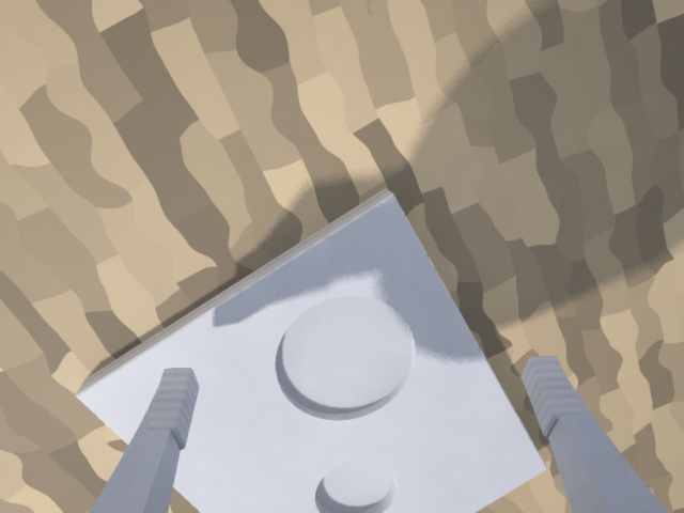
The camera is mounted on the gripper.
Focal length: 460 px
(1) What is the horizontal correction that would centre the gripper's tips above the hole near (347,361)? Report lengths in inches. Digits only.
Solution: 0.5
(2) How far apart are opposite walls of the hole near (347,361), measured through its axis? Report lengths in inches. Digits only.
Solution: 1.8
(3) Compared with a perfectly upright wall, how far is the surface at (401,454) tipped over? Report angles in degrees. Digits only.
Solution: 90
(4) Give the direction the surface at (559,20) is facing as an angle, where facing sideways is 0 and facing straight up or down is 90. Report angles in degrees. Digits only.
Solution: 90
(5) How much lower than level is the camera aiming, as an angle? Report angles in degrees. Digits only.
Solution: 68
